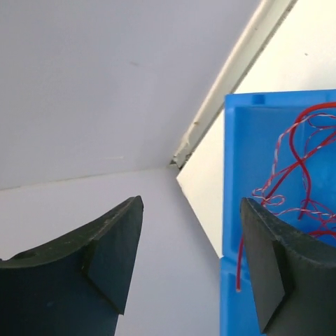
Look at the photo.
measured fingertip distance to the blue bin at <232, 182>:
9.8 cm.
